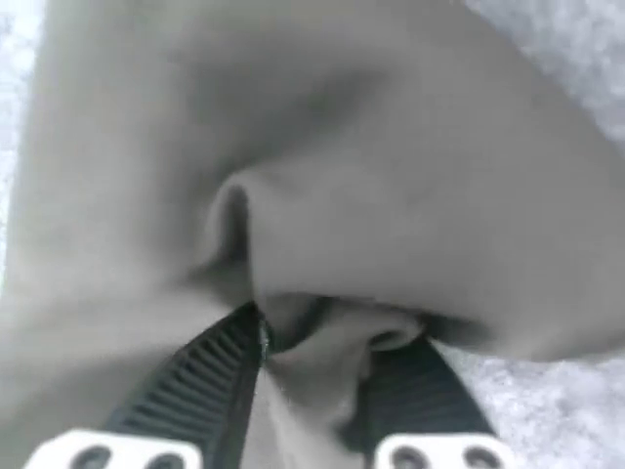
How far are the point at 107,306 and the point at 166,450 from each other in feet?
0.203

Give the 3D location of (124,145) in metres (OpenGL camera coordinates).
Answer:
(-0.046, 0.021, -0.102)

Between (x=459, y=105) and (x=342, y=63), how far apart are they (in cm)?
2.6

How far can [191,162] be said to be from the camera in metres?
0.104

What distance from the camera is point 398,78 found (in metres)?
0.090

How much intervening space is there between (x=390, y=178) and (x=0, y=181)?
0.310ft

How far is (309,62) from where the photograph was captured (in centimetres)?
9.1

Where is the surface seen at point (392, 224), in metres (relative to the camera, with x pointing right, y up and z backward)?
(0.016, 0.002, -0.101)

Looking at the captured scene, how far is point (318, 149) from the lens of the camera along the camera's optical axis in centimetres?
10.0

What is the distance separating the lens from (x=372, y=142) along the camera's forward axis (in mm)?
97

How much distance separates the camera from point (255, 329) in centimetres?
11.1

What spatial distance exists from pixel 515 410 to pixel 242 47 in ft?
0.377

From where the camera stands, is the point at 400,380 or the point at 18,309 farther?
the point at 18,309

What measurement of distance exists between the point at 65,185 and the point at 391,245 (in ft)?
0.259

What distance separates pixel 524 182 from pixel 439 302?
0.033 m

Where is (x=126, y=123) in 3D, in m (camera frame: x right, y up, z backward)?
(-0.044, 0.025, -0.100)

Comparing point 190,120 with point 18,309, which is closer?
point 190,120

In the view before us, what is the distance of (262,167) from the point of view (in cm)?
10.2

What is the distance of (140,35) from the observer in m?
0.092

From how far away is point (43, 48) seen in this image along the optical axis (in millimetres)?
95

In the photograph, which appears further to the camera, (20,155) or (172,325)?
(172,325)
